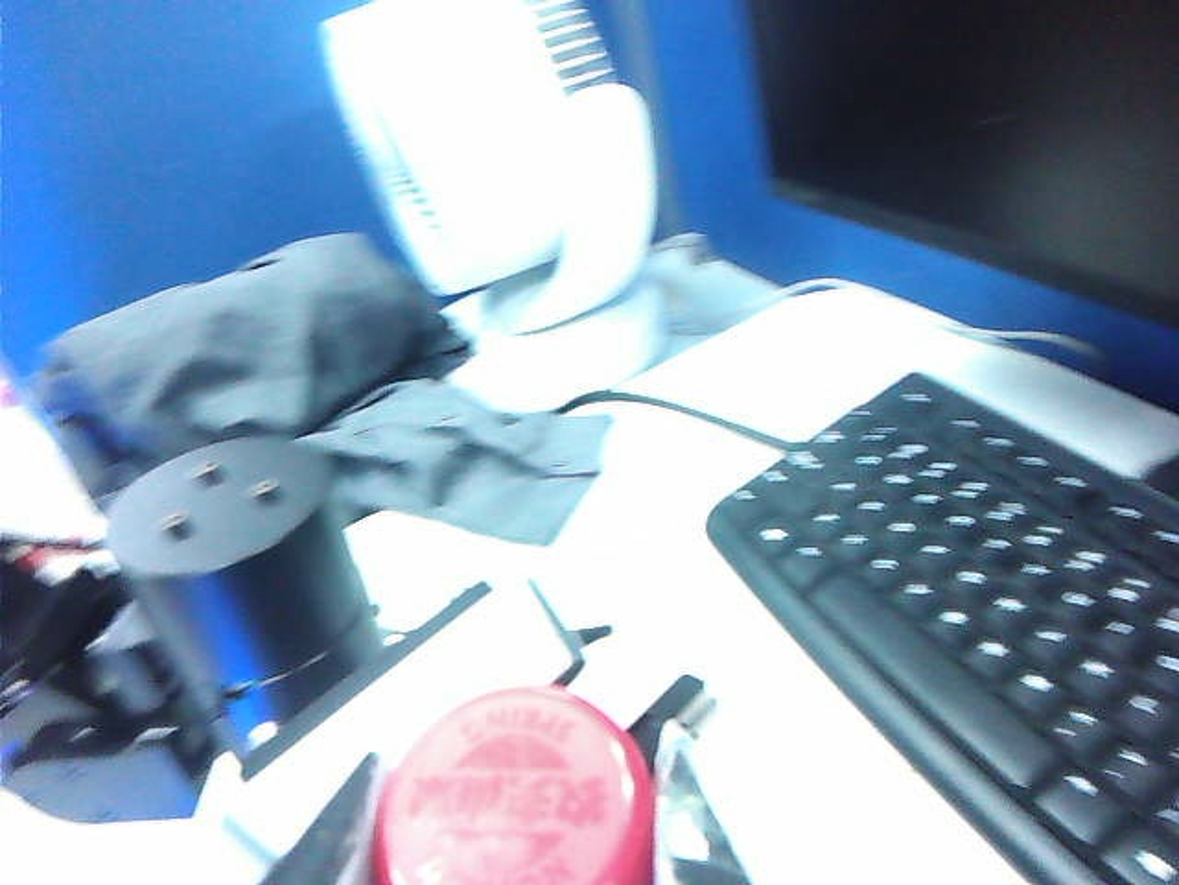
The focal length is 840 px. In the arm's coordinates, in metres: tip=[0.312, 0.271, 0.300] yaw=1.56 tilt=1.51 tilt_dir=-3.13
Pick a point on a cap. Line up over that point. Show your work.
Cap: at (513, 808)
Where the gripper would land: (521, 765)
Offset right in the picture ≈ -0.001 m
Offset up in the picture ≈ -0.006 m
Picture right, in the arm's axes = (cos(yaw), sin(yaw)) = (cos(1.56), sin(1.56)) = (0.011, 1.000)
Picture up, in the arm's axes = (-sin(yaw), cos(yaw)) = (-1.000, 0.011)
Move = offset right · picture right + offset up · picture up = -0.001 · (0.011, 1.000) + (-0.006) · (-1.000, 0.011) = (0.006, -0.001) m
Target = tip + move = (0.312, 0.271) + (0.006, -0.001) = (0.318, 0.270) m
Distance to move = √(0.006² + (-0.001)²) = 0.006 m
Lined up before the move (within 0.02 m)? 0.006 < 0.02, so yes
